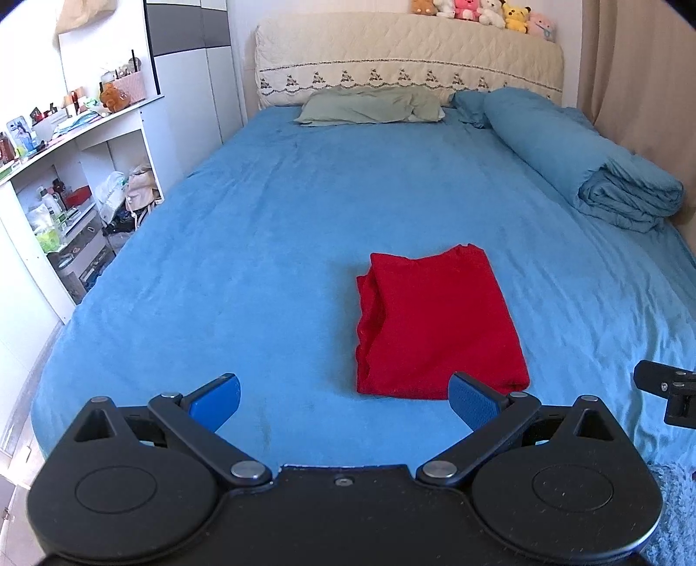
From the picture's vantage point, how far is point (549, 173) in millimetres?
744

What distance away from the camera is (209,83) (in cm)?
128.4

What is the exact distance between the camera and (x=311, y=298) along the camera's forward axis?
0.491 meters

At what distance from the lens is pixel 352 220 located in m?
0.648

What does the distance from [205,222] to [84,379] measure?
443mm

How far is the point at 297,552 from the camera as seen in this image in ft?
0.132

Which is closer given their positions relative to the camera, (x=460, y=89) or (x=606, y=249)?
(x=606, y=249)

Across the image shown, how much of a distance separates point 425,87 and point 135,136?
138.3 centimetres

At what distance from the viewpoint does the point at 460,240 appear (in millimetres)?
585

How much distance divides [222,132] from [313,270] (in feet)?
4.627

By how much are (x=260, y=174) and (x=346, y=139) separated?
389mm

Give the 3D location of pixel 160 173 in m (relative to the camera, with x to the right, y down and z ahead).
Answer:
(-0.700, -0.493, 0.995)

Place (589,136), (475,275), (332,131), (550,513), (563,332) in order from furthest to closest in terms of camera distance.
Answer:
(332,131)
(589,136)
(475,275)
(563,332)
(550,513)

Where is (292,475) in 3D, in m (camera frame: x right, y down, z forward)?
(-0.011, 0.036, 0.061)

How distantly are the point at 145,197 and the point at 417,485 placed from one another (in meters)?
1.305

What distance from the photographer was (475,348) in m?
0.399

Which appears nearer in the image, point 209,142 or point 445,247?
point 445,247

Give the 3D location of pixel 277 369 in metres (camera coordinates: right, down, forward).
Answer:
(-0.088, 0.083, 0.402)

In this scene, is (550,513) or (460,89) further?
(460,89)

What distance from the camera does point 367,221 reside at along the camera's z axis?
0.641 metres

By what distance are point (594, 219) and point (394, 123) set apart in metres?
0.910

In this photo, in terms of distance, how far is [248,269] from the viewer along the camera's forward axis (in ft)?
1.809

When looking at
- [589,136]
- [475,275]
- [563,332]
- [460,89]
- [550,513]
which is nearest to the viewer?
[550,513]
